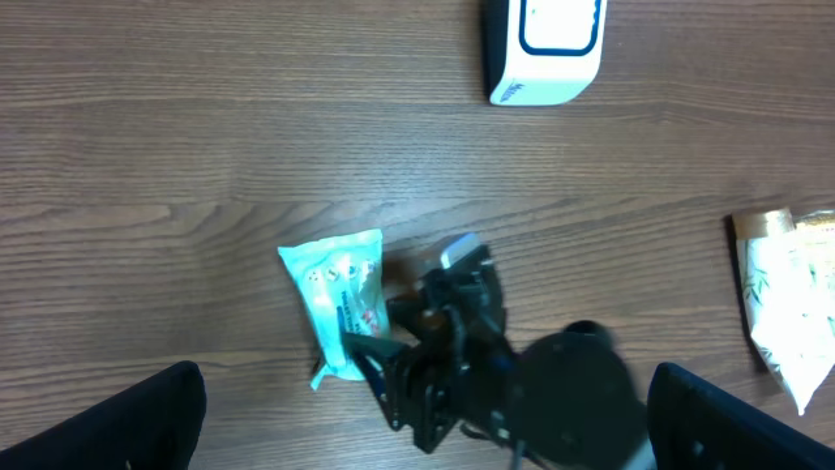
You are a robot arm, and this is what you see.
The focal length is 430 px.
is the teal packet left of the jaws
Yes or no?
Answer:
Yes
How far should I advance the hand so its fingertips are level with the teal packet (millimetres)?
Answer:
239 millimeters
